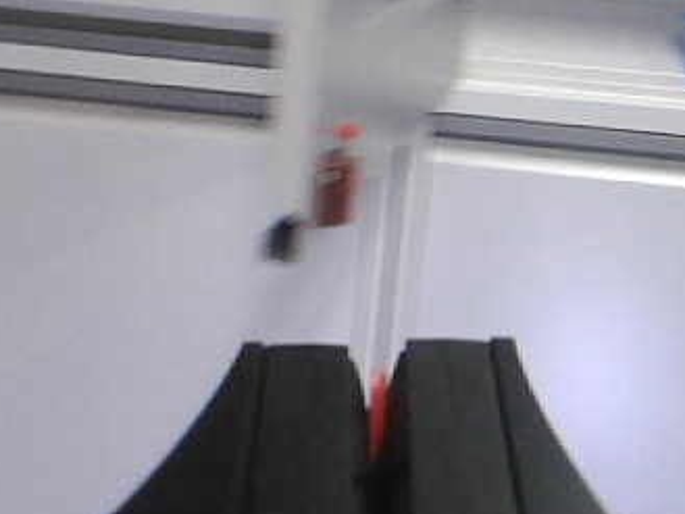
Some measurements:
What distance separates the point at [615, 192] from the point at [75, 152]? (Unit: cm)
Roughly 49.5 centimetres in a straight line.
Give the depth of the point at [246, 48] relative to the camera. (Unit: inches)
Approximately 31.7 inches.
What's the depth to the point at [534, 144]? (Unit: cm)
It's about 91.2 centimetres away.
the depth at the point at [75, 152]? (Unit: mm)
964 millimetres, roughly.
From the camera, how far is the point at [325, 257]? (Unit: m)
0.964 metres.
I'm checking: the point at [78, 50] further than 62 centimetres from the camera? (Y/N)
Y.
